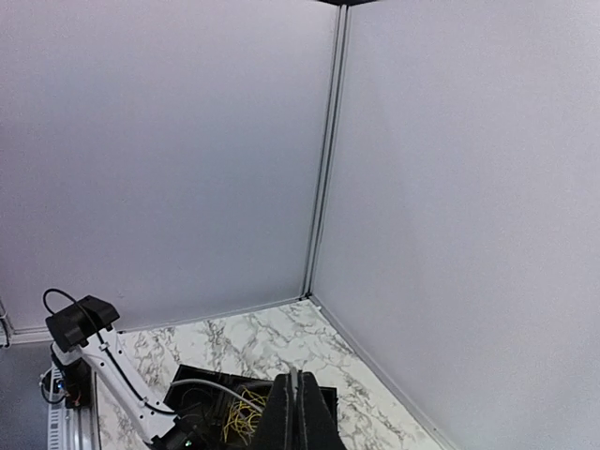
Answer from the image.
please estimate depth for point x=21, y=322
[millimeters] Maybe 705mm.
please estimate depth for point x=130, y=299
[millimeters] Maybe 864mm.
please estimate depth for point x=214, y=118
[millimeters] Maybe 786mm.
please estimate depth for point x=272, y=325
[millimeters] Maybe 951mm.
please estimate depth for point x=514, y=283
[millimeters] Maybe 479mm.
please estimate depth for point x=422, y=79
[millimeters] Maybe 624mm.
